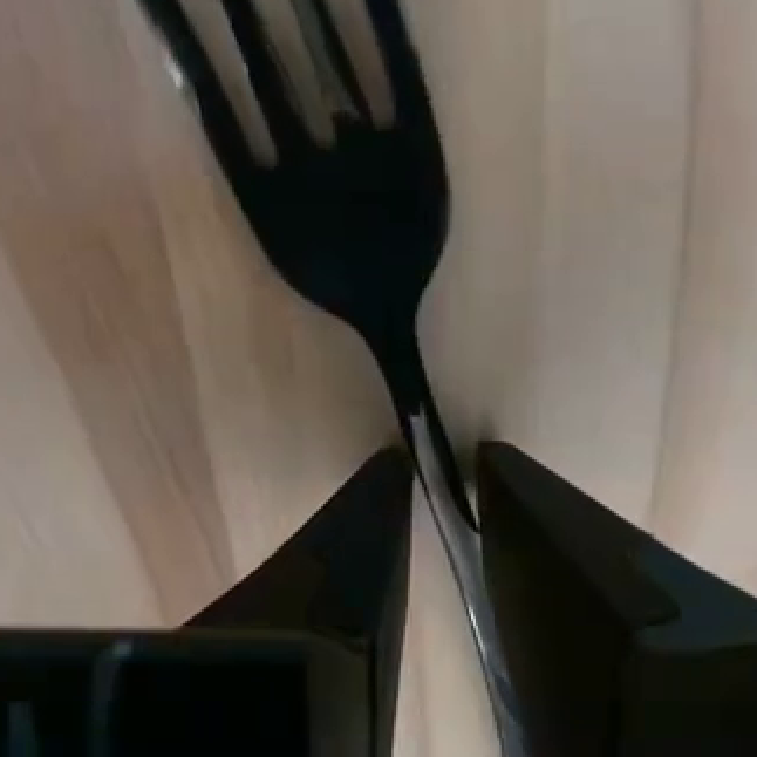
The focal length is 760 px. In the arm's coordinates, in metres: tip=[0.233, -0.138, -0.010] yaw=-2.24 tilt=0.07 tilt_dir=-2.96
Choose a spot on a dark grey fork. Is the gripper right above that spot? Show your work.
Dark grey fork: pixel (333, 172)
Spot straight below the gripper: (449, 468)
Error right in the image ≈ -0.016 m
Error up in the image ≈ 0.043 m
Image right, in the arm's axes = (cos(yaw), sin(yaw)) = (cos(-2.24), sin(-2.24)) = (-0.620, -0.784)
Image up, in the arm's axes = (-sin(yaw), cos(yaw)) = (0.784, -0.620)
Move = error right · image right + error up · image up = -0.016 · (-0.620, -0.784) + 0.043 · (0.784, -0.620) = (0.044, -0.014) m
New position = tip + move = (0.233, -0.138) + (0.044, -0.014) = (0.277, -0.152) m
Length of the move = √(0.044² + (-0.014)²) = 0.046 m
Lined up (within 0.02 m)? 0.046 ≥ 0.02, so no
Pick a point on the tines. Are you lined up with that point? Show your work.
Tines: pixel (247, 48)
Spot straight below the gripper: (449, 468)
Error right in the image ≈ -0.025 m
Error up in the image ≈ 0.056 m
Image right, in the arm's axes = (cos(yaw), sin(yaw)) = (cos(-2.24), sin(-2.24)) = (-0.620, -0.784)
Image up, in the arm's axes = (-sin(yaw), cos(yaw)) = (0.784, -0.620)
Move = error right · image right + error up · image up = -0.025 · (-0.620, -0.784) + 0.056 · (0.784, -0.620) = (0.059, -0.015) m
New position = tip + move = (0.233, -0.138) + (0.059, -0.015) = (0.292, -0.153) m
Length of the move = √(0.059² + (-0.015)²) = 0.061 m
Lined up (within 0.02 m)? 0.061 ≥ 0.02, so no
